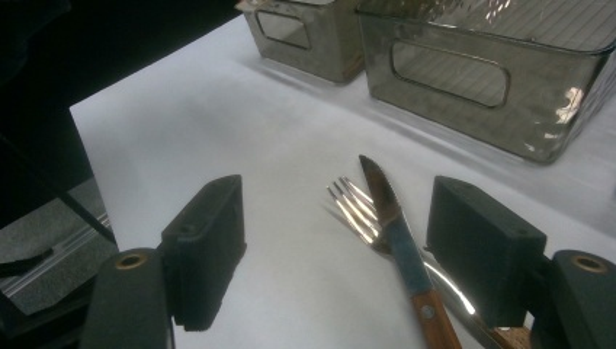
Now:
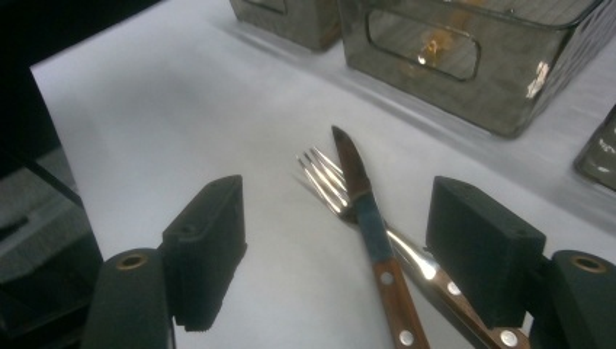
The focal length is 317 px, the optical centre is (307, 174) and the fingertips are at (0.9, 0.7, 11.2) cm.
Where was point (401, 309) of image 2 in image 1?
[445, 346]
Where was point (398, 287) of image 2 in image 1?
[440, 320]
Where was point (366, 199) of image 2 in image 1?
[399, 228]
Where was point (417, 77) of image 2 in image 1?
[443, 106]
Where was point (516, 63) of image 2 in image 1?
[546, 89]
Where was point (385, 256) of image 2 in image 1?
[424, 288]
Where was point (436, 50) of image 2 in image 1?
[461, 78]
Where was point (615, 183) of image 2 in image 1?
out of view
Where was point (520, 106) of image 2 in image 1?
[554, 132]
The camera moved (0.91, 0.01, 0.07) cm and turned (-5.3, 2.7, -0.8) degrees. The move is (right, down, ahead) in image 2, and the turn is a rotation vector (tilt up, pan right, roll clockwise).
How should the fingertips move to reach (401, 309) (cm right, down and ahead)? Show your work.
Same point in image 1: (445, 346)
Lens distortion: small
Without the rotation = (445, 346) rotated by (5.3, -2.7, 0.8) degrees = (420, 309)
Parallax in x = 420 - 401 = 19 px
Pixels from centre = 420 - 307 = 113 px
Depth = (focal length × move right - pixels from centre × move ahead) / parallax = (317 × 0.91 - 113 × 0.07) / 19 = (288.47 - 7.91) / 19 = 280.56 / 19 = 14.8 cm
Right of the camera = (x - centre x) × depth / focal length = (401 - 307) × 14.8 / 317 = 4.4 cm
Down from the camera = (y - centre y) × depth / focal length = (309 - 174) × 14.8 / 317 = 6.3 cm
Offset = (right, down, depth) - fingertips = (4.4, 6.3, 14.8) - (0.9, 0.7, 11.2) = (3.5, 5.6, 3.6) cm
Would closing now pinch that exact spot? no
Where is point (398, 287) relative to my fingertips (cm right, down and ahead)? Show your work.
Same point in image 1: (440, 320)
Lens distortion: small
Without the rotation = (440, 320) rotated by (5.3, -2.7, 0.8) degrees = (417, 285)
Parallax in x = 417 - 398 = 19 px
Pixels from centre = 417 - 307 = 110 px
Depth = (focal length × move right - pixels from centre × move ahead) / parallax = (317 × 0.91 - 110 × 0.07) / 19 = (288.47 - 7.7) / 19 = 280.77 / 19 = 14.8 cm
Right of the camera = (x - centre x) × depth / focal length = (398 - 307) × 14.8 / 317 = 4.2 cm
Down from the camera = (y - centre y) × depth / focal length = (287 - 174) × 14.8 / 317 = 5.3 cm
Offset = (right, down, depth) - fingertips = (4.2, 5.3, 14.8) - (0.9, 0.7, 11.2) = (3.3, 4.6, 3.6) cm
Would closing now pinch that exact spot? no
